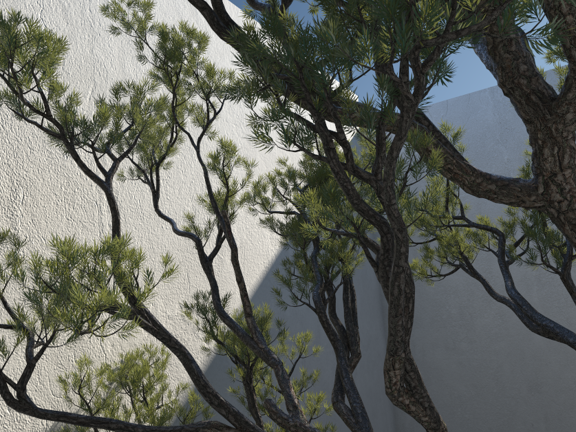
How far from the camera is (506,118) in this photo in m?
4.38

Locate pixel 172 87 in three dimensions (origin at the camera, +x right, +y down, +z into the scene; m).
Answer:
(-0.39, -0.43, 2.08)

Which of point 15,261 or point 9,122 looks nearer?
point 15,261

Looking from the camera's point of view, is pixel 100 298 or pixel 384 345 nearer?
pixel 100 298

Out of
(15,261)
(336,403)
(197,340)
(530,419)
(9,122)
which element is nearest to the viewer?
(15,261)

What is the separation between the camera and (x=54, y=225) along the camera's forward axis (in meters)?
2.17

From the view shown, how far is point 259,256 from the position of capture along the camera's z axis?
3.30 metres

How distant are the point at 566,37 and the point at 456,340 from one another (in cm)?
344

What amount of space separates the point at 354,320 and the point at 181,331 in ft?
3.10

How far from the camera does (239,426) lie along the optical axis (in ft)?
4.49

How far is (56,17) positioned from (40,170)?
640 mm

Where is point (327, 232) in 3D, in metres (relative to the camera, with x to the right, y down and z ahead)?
(0.09, 0.04, 1.35)

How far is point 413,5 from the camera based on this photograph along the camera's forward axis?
750 millimetres

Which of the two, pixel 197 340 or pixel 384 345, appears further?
pixel 384 345

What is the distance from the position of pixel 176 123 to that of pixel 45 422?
1.09 metres

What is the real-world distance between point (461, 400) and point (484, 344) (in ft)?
1.41

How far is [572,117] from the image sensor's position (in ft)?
4.24

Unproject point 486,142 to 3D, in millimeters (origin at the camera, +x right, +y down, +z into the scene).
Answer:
(1420, -521, 4429)

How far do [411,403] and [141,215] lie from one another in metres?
1.64

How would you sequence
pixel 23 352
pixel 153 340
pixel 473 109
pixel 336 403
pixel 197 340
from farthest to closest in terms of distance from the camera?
pixel 473 109 > pixel 197 340 > pixel 153 340 > pixel 23 352 > pixel 336 403

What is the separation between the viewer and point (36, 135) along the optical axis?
7.17ft

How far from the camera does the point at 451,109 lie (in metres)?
4.60

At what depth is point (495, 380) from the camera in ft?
13.6
